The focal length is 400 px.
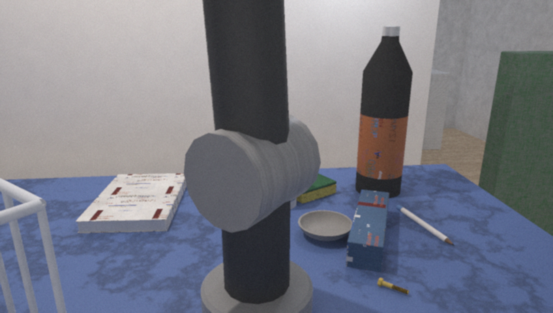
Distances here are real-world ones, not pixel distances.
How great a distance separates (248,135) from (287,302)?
18.8 centimetres

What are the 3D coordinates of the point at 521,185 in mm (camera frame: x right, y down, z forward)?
(1049, 124, 1724)

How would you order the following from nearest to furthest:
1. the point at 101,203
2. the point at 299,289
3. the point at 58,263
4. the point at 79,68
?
the point at 299,289 → the point at 58,263 → the point at 101,203 → the point at 79,68

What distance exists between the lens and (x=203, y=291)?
448 mm

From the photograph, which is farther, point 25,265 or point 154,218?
point 154,218

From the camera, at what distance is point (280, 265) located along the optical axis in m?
0.426

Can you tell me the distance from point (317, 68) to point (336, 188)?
354mm

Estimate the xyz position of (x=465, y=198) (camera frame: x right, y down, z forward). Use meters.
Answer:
(0.359, 0.080, 0.764)

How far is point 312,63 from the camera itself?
0.994m

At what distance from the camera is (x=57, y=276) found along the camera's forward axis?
0.305 m

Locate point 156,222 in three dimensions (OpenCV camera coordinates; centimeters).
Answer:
(-19.2, 10.5, 64.3)

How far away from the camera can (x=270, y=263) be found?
41.6cm

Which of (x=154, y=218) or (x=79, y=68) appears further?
(x=79, y=68)

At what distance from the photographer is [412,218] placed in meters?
0.678

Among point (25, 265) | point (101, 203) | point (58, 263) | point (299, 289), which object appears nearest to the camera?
point (25, 265)

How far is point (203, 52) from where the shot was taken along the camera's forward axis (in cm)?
96.1

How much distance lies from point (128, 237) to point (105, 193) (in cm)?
14.8

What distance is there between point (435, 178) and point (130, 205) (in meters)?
0.617

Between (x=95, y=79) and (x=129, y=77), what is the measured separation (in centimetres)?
7.9

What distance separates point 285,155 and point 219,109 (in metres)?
0.076

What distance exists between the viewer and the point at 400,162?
2.472 feet

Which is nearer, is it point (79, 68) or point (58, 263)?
point (58, 263)

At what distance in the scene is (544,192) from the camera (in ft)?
5.725
